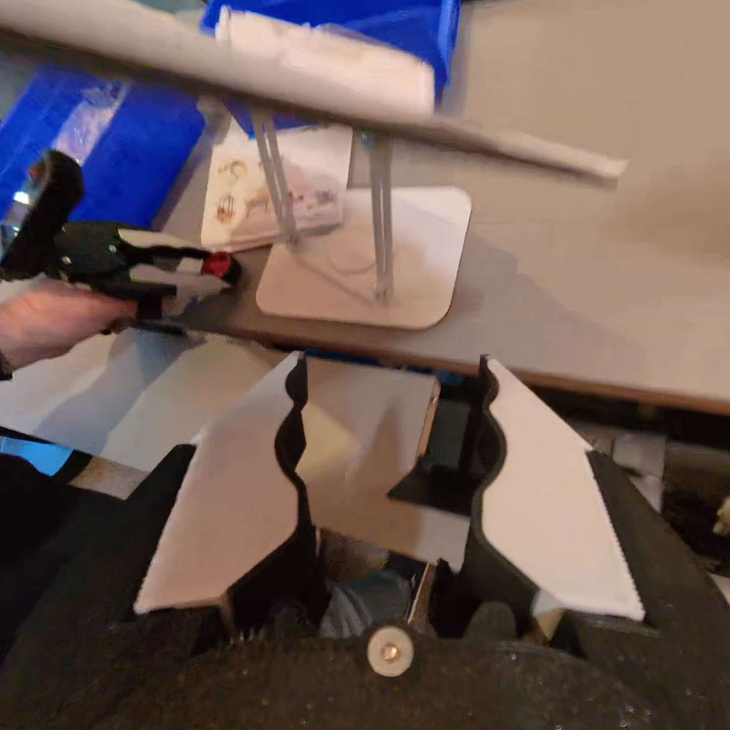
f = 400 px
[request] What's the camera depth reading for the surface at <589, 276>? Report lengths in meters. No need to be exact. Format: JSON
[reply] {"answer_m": 0.36}
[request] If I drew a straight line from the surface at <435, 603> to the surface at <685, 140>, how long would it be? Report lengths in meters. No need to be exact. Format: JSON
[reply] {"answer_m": 0.50}
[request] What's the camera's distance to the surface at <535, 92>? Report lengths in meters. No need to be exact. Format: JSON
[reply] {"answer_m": 0.46}
